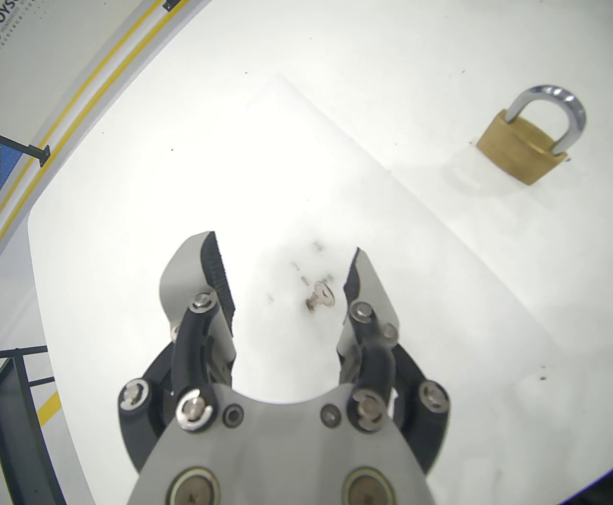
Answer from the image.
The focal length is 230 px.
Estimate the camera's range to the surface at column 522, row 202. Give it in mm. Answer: 141
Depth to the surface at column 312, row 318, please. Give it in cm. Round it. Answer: 17
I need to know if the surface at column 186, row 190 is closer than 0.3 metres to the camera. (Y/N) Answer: Y
